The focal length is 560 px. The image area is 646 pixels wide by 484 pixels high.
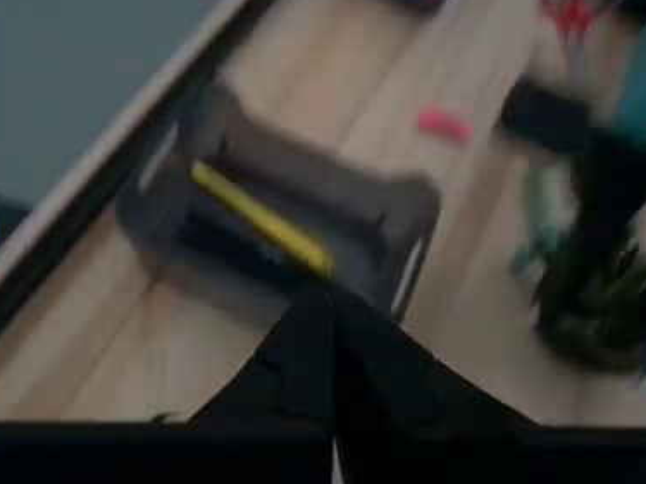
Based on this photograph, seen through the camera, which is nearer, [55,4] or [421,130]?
[421,130]

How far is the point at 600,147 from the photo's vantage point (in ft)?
0.81

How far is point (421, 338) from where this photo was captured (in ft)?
1.44

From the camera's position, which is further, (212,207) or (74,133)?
(74,133)

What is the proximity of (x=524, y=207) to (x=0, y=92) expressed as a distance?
1335mm

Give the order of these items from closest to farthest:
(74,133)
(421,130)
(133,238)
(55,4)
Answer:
(133,238) → (421,130) → (74,133) → (55,4)

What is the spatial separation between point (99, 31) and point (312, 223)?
130.6 cm

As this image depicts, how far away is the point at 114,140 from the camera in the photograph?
428 millimetres

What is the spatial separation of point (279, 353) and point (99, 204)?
37.6cm

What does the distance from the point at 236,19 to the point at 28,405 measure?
0.37 m

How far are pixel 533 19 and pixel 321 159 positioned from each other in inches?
13.19

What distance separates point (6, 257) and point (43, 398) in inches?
4.02

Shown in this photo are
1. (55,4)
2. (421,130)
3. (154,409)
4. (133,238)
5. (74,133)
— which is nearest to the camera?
(154,409)

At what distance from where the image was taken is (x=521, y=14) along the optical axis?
0.61m

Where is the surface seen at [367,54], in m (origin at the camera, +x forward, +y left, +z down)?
(0.540, -0.043, -0.183)

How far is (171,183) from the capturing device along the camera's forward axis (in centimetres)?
43.7

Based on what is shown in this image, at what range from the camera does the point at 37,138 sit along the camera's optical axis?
4.296 ft

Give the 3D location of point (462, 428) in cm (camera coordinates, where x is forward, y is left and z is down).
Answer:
(5.9, -1.4, 1.9)

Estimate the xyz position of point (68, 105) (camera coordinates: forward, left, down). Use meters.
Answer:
(1.360, 0.649, -0.345)

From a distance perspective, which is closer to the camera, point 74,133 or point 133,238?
point 133,238

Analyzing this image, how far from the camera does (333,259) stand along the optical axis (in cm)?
44.3

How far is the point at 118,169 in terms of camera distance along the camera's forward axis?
422mm

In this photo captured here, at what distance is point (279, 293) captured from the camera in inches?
16.73
